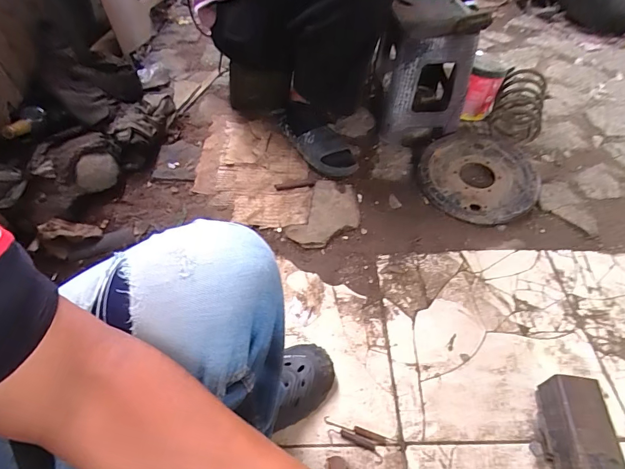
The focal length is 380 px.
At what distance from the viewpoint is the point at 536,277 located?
0.85 metres

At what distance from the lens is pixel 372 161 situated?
1073 mm

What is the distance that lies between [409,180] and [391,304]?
367 millimetres

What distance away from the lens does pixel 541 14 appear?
5.113ft

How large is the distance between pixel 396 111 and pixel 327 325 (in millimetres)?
602

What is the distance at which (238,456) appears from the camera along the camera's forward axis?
0.876ft

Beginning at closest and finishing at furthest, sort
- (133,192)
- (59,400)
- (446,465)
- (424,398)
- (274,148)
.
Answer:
(59,400) < (446,465) < (424,398) < (133,192) < (274,148)

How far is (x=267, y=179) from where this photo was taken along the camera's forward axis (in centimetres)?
100.1

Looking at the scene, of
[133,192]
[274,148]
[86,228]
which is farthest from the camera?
[274,148]

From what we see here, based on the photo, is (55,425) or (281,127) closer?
(55,425)

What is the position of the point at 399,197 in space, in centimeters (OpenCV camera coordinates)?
(22.6, -9.6, 99.2)

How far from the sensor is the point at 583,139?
1134 millimetres

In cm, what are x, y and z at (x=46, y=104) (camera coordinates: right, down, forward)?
(-63.6, -31.0, 91.7)

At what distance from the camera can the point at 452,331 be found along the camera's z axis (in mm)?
765

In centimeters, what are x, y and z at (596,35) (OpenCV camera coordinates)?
(106.6, -74.9, 143.9)

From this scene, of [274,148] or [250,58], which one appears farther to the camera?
[274,148]

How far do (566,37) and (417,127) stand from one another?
894mm

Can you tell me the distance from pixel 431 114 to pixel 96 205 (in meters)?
0.89

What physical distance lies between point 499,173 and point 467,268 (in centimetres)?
32.1

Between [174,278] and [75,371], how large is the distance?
0.276 feet

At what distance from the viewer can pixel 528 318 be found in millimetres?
789

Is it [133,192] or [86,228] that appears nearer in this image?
[86,228]

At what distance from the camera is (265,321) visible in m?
0.34
